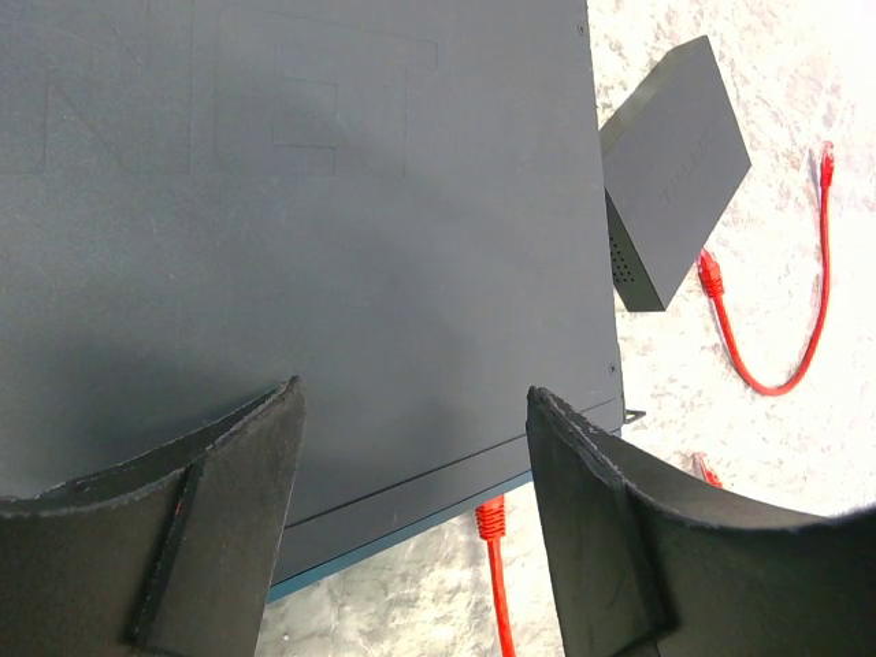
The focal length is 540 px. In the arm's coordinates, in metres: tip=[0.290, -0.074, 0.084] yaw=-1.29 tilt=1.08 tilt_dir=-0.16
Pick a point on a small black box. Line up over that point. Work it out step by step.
Small black box: at (676, 163)
Going straight down, the gripper lands at: (359, 389)
Error right in the image ≈ 0.219 m
Error up in the image ≈ 0.129 m
Image right, in the arm's axes = (cos(yaw), sin(yaw)) = (cos(-1.29), sin(-1.29)) = (0.277, -0.961)
Image up, in the arm's axes = (-sin(yaw), cos(yaw)) = (0.961, 0.277)
Move = error right * image right + error up * image up = 0.219 * (0.277, -0.961) + 0.129 * (0.961, 0.277) = (0.185, -0.175) m
New position = tip + move = (0.290, -0.074) + (0.185, -0.175) = (0.475, -0.249) m
Distance to move = sqrt(0.185^2 + (-0.175)^2) = 0.255 m
Lined up before the move (within 0.02 m)? 0.255 >= 0.02, so no
